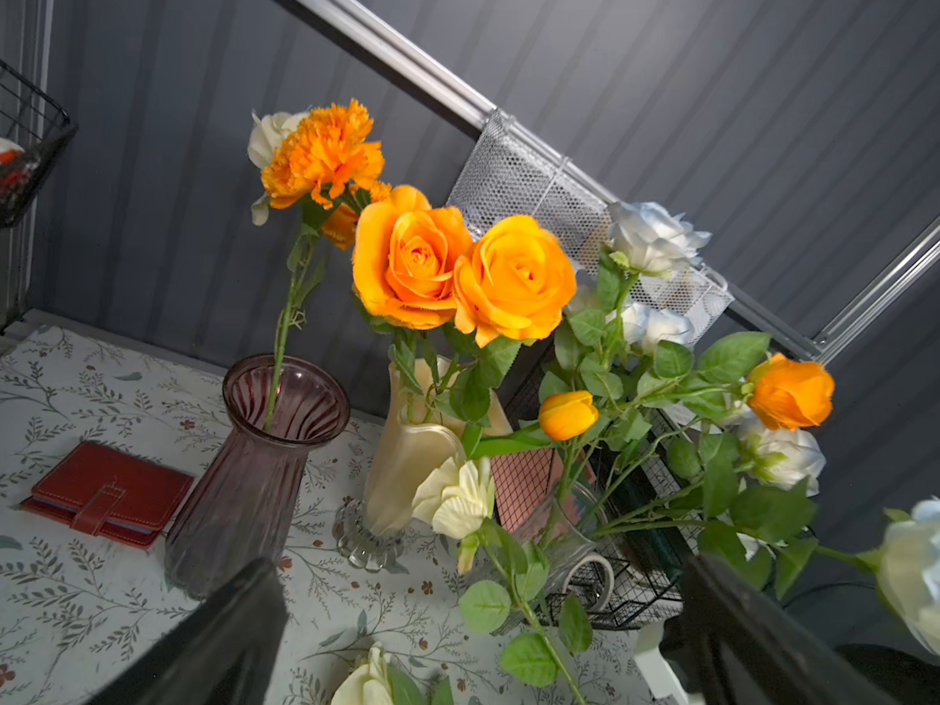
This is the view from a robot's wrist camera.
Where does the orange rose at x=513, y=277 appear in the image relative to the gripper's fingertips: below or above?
above
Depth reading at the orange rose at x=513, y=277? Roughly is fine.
roughly 23cm
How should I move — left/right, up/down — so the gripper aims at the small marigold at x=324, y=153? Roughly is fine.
left 8cm and up 7cm
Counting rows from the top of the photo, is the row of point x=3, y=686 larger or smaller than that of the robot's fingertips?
larger
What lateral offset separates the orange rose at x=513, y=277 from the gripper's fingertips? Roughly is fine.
right 2cm
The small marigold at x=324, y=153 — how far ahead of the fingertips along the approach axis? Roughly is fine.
roughly 18cm
